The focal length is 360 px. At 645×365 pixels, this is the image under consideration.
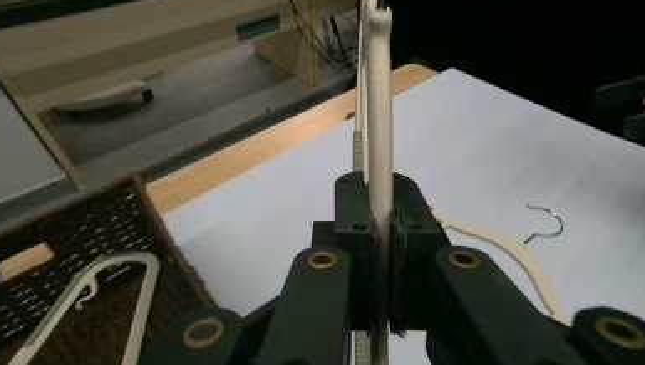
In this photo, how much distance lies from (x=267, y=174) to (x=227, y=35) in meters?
1.178

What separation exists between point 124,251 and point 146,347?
104mm

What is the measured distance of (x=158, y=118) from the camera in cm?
173.9

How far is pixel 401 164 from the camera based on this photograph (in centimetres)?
53.3

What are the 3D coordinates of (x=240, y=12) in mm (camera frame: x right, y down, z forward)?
(-333, -693, 1484)

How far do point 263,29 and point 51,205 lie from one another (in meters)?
1.071

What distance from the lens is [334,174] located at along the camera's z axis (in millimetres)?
523

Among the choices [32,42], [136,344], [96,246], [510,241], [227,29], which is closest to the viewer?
[136,344]

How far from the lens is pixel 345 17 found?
209.6cm

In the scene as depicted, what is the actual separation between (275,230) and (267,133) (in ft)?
0.771

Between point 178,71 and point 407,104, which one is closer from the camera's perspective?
point 407,104

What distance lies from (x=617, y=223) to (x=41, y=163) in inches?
62.88

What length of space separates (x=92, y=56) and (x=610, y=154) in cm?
146.3

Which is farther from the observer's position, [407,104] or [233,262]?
[407,104]

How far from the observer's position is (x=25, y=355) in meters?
0.331

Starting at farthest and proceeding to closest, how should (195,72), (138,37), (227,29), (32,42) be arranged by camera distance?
(195,72)
(227,29)
(138,37)
(32,42)

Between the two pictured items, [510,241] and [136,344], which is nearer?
[136,344]

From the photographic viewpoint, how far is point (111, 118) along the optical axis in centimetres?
175.3

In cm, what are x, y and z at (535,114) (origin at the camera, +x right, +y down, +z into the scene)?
(36.9, -11.8, 61.3)

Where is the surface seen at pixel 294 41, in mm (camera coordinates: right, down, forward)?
(-142, -712, 1828)

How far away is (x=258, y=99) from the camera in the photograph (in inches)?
71.90

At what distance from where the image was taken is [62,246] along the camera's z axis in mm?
352

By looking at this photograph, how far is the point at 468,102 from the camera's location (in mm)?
647
